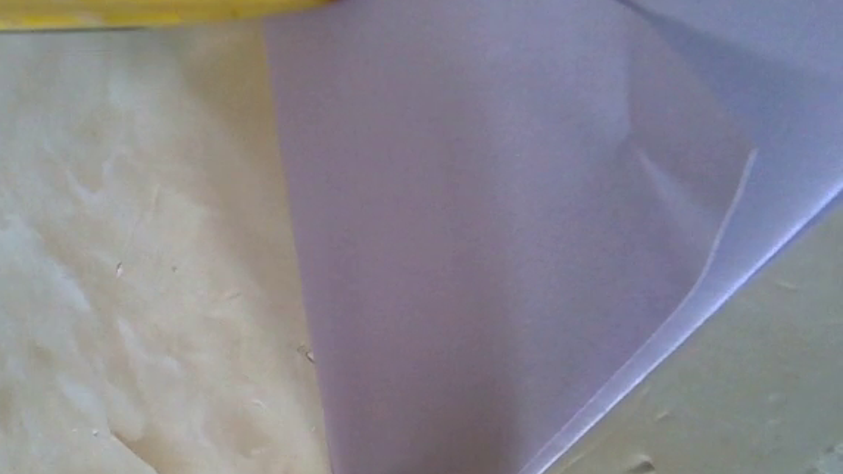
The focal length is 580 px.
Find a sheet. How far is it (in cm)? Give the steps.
Location: (490, 255)
Edges: (296, 245), (786, 245)
Span in pixels = 786 - 296 = 490 px
Physical span: about 6.4 cm
Depth = focal length * physical span / span in pixels = 580 * 6.4 / 490 = 7.6 cm
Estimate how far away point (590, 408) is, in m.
0.073
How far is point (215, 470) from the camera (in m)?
0.114
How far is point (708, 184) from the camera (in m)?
0.062
